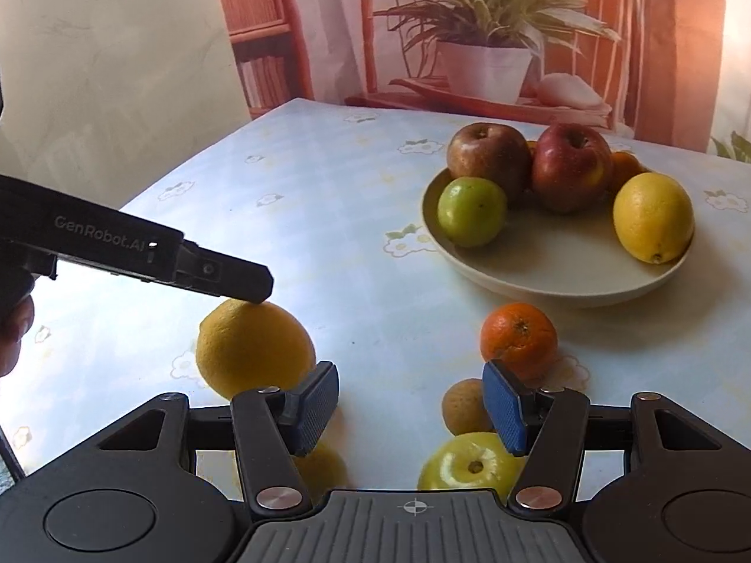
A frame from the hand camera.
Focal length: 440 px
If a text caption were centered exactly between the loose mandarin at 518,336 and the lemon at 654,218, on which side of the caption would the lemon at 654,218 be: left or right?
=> right
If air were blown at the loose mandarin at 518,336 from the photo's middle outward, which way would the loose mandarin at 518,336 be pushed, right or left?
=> right
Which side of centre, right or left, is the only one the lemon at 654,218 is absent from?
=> left
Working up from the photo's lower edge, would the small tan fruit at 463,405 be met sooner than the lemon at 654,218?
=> yes
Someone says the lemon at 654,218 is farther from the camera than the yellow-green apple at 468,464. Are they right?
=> yes
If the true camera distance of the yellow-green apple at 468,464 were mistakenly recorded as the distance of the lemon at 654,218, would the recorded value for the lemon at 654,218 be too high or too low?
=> too low
